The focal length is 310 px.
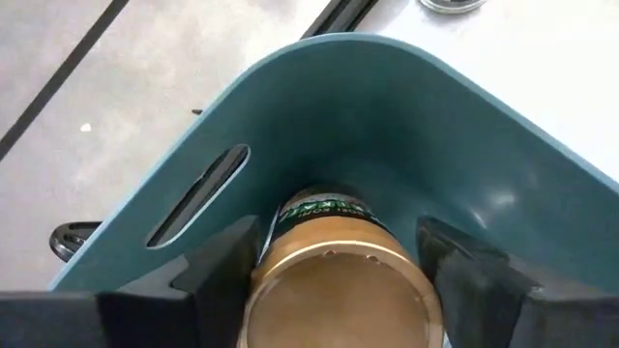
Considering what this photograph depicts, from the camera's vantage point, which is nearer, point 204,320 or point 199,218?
point 204,320

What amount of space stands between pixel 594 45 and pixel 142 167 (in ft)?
4.269

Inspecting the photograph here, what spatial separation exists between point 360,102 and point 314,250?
0.074 meters

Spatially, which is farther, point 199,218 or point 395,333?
point 199,218

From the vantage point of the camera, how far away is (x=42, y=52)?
1.394m

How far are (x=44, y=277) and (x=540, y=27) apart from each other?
1.655m

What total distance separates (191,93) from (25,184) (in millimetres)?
834

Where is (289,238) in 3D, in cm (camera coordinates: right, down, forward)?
(-0.7, 1.9, 9.7)

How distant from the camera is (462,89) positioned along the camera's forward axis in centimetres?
9.5

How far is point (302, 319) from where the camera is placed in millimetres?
88

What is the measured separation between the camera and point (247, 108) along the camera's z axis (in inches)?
4.60

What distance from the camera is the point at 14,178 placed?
132.6 centimetres

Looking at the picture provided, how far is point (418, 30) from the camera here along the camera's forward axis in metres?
0.221

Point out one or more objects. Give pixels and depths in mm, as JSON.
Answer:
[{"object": "tan lid", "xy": [338, 280], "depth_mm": 87}]

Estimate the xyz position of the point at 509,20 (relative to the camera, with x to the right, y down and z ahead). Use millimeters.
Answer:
(134, -106, 210)

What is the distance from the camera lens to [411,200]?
19.2 cm

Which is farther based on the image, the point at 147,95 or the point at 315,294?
the point at 147,95

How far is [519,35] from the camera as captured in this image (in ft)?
0.680
